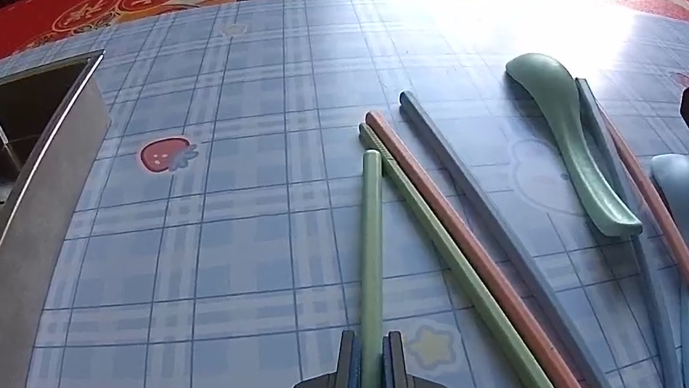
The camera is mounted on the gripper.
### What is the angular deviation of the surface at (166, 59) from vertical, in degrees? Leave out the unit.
90

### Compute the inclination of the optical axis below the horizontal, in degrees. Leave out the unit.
46

